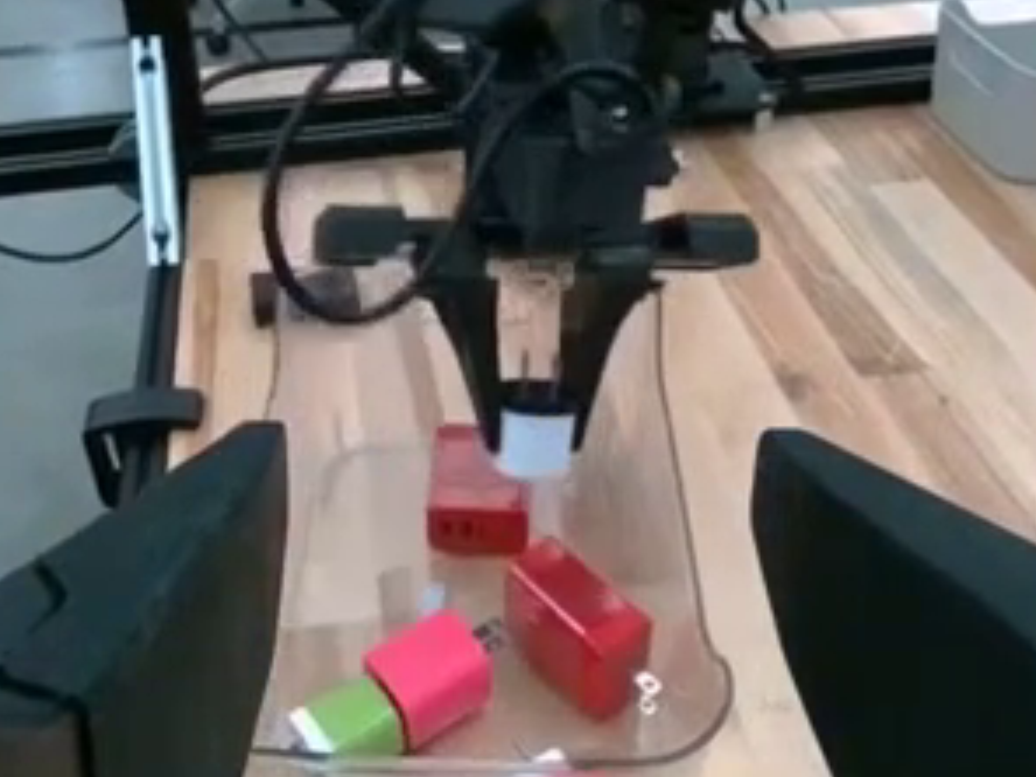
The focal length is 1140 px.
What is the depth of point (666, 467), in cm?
55.6
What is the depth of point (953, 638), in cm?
7.3
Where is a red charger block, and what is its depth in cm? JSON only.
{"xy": [575, 624], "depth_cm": 42.6}
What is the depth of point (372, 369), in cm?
63.3
